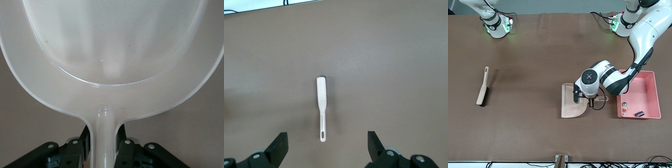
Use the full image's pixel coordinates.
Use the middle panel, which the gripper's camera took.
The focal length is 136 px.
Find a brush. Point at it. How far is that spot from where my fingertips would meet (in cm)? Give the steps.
Where the fingertips would meet: at (328, 133), depth ≈ 16.4 cm
Brush: at (322, 105), depth ≈ 57.8 cm
Forward = object depth − fingertip depth = 57.8 − 16.4 = 41.4 cm
Right of the fingertips ≈ -5.2 cm
Down from the fingertips ≈ 2.8 cm
Distance = √(forward² + right² + down²) = √(41.4² + (-5.2)² + 2.8²) = 41.8 cm
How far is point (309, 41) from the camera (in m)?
0.623
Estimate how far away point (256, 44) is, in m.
0.623
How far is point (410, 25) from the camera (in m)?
0.620
